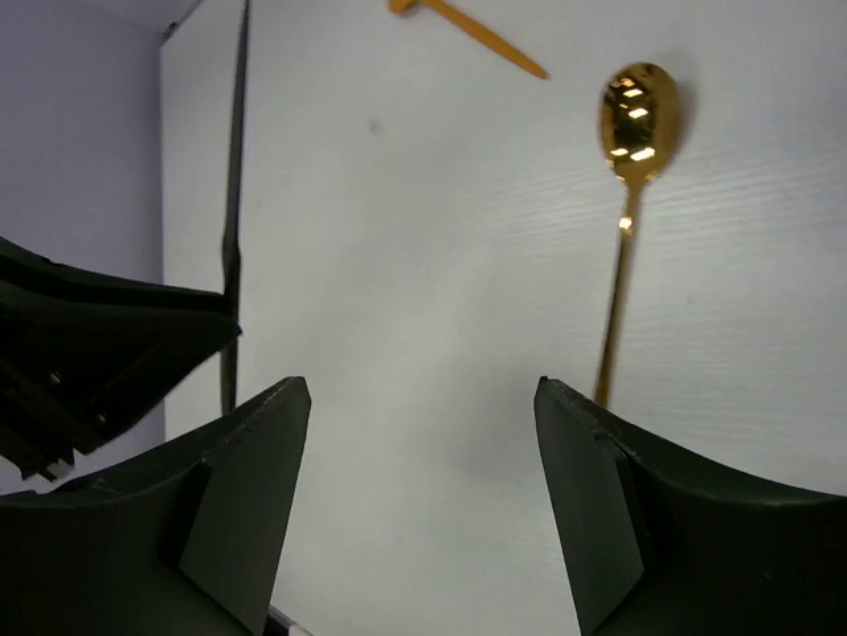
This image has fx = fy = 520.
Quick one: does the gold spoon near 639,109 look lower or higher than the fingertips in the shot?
Higher.
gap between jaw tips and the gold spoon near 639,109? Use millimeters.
181 millimeters.
